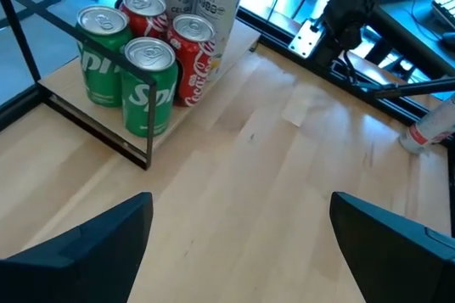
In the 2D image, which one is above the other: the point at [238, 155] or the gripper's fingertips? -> the point at [238, 155]
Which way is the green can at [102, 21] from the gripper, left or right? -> left
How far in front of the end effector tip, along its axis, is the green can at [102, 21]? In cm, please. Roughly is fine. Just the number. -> 25
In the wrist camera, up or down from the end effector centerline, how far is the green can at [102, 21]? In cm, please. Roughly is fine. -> up: 9
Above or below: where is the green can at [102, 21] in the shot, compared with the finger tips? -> above
